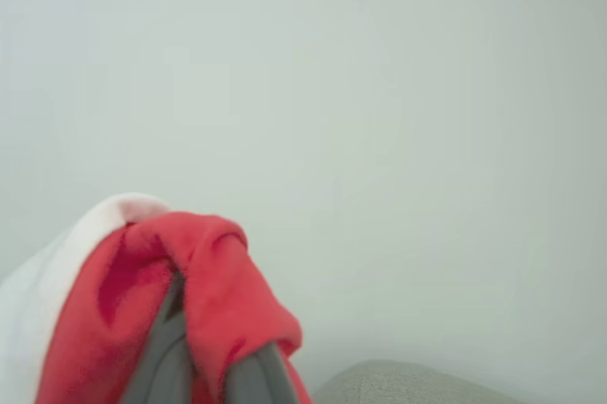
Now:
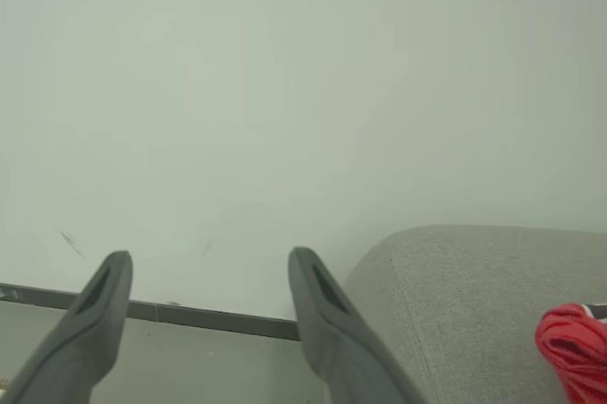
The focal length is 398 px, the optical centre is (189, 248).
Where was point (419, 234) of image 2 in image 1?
[392, 372]
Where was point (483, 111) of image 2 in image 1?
[481, 271]
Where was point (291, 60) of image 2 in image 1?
[317, 175]
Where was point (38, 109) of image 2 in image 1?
[80, 146]
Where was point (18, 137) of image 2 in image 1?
[55, 164]
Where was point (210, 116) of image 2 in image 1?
[232, 200]
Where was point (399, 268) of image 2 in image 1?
[364, 401]
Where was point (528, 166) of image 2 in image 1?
[512, 331]
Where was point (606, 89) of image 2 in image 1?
[600, 284]
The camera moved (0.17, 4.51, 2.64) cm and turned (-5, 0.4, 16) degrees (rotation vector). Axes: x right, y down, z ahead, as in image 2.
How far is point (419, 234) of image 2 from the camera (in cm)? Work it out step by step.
Same point in image 1: (392, 372)
Lens distortion: small
With the camera's turn undone = (392, 372) rotated by (5, -0.4, -16) degrees = (406, 276)
Disparity in y = 276 - 234 = 42 px
Pixels from centre = 276 - 248 = 28 px
Depth = (focal length * move down - pixels from centre * move ahead) / disparity = (398 * 4.51 - 28 * 2.64) / 42 = (1794.98 - 73.92) / 42 = 1721.06 / 42 = 41.0 cm
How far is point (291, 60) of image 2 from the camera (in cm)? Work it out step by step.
Same point in image 1: (317, 175)
Lens distortion: small
With the camera's turn undone = (317, 175) rotated by (5, -0.4, -16) degrees = (287, 106)
Disparity in y = 106 - 60 = 46 px
Pixels from centre = 106 - 248 = -142 px
Depth = (focal length * move down - pixels from centre * move ahead) / disparity = (398 * 4.51 - (-142) * 2.64) / 46 = (1794.98 - (-374.88)) / 46 = 2169.86 / 46 = 47.2 cm
